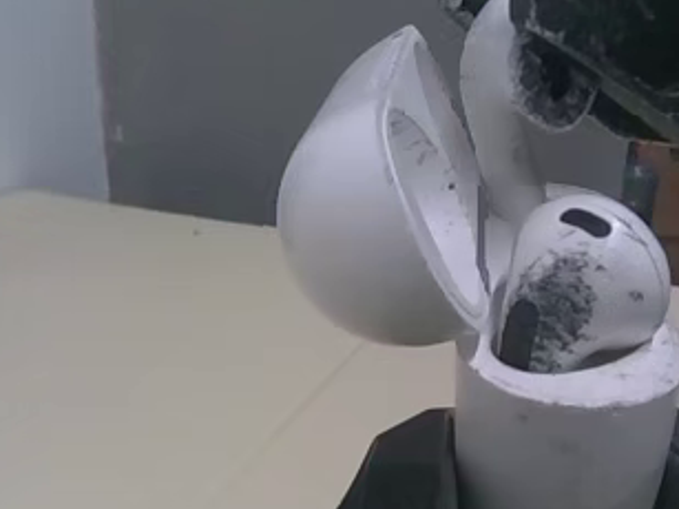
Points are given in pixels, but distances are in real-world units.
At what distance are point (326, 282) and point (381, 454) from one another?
1.7 cm

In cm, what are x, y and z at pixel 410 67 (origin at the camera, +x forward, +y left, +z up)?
(8.2, -0.7, 1.7)

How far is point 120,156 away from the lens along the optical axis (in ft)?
2.991

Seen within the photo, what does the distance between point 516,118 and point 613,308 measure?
0.021m

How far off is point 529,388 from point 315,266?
0.070ft

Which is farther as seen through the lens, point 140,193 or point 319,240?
point 140,193

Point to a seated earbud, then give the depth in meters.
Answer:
(580, 286), 0.068 meters

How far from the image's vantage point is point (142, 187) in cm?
91.0

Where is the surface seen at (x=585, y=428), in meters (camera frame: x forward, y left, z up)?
(0.066, -0.019, -0.014)

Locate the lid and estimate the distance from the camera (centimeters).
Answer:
(366, 200), 7.1 centimeters

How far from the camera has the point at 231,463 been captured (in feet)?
1.258

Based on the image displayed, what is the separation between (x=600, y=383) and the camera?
6.7 cm

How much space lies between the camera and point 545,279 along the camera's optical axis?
68 millimetres

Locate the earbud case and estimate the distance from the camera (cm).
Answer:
(565, 476), 6.9 cm

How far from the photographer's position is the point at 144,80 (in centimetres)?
88.9

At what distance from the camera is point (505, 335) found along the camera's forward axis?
7.1cm

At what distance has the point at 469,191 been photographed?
7.8 cm
